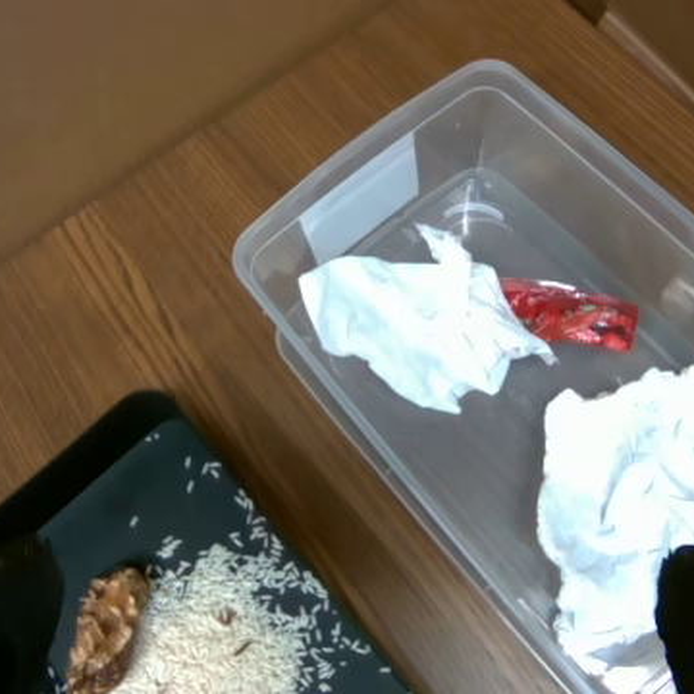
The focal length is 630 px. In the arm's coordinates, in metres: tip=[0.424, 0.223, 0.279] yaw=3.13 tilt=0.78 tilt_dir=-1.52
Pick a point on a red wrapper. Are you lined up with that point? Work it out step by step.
Red wrapper: at (567, 315)
Going straight down, the gripper lands at: (390, 564)
Gap right in the image ≈ 0.107 m
Gap up in the image ≈ 0.141 m
Image right, in the arm's axes = (cos(yaw), sin(yaw)) = (cos(3.13), sin(3.13)) = (-1.000, 0.012)
Image up, in the arm's axes = (-sin(yaw), cos(yaw)) = (-0.012, -1.000)
Move = gap right · image right + gap up · image up = 0.107 · (-1.000, 0.012) + 0.141 · (-0.012, -1.000) = (-0.109, -0.140) m
Goal = tip + move = (0.424, 0.223) + (-0.109, -0.140) = (0.315, 0.083) m
Distance to move = √((-0.109)² + (-0.140)²) = 0.177 m
Lined up (within 0.02 m)? 0.177 ≥ 0.02, so no
